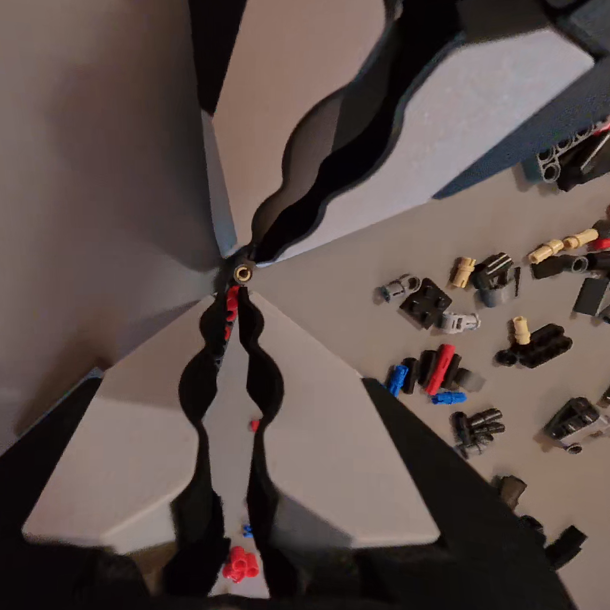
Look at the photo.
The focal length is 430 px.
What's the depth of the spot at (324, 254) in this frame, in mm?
173 millimetres
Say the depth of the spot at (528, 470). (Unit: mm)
243 millimetres
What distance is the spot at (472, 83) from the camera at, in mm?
95 millimetres
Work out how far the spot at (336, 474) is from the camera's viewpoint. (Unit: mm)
73 millimetres
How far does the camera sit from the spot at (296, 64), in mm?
89 millimetres
